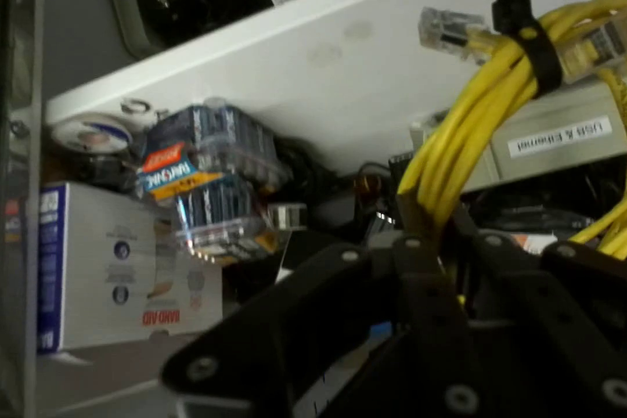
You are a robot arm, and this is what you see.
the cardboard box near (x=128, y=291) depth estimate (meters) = 0.289
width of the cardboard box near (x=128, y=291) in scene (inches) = 3.9
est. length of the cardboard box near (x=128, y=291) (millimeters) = 139
